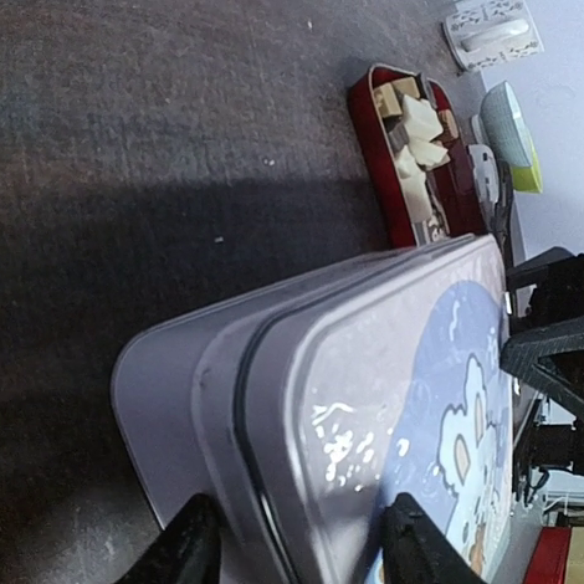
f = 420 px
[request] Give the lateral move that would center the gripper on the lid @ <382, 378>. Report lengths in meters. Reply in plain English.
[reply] The side offset from the fingertips to the lid @ <382, 378> works out to 0.018 m right.
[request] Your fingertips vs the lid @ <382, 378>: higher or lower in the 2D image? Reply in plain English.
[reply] In the 2D image, the fingertips appear lower than the lid @ <382, 378>.
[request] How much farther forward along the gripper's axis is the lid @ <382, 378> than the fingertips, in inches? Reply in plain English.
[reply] Projected onto the approach axis, the distance from the fingertips to the lid @ <382, 378> comes to 0.5 in.
